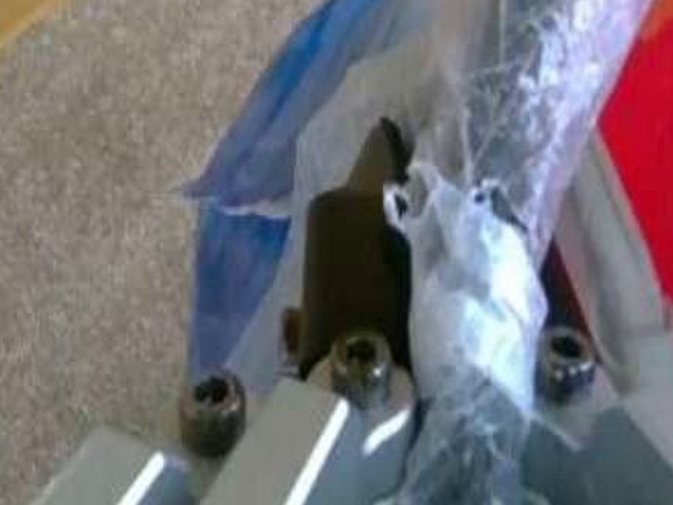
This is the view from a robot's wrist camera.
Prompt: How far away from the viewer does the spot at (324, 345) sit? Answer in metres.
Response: 0.107 metres

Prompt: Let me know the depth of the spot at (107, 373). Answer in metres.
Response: 0.341 metres

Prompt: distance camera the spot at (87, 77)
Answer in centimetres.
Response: 38.2 centimetres

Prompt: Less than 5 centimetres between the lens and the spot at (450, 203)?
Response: no

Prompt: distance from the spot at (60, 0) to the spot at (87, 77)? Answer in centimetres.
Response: 3.4 centimetres

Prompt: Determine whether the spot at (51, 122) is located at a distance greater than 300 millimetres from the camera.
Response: yes

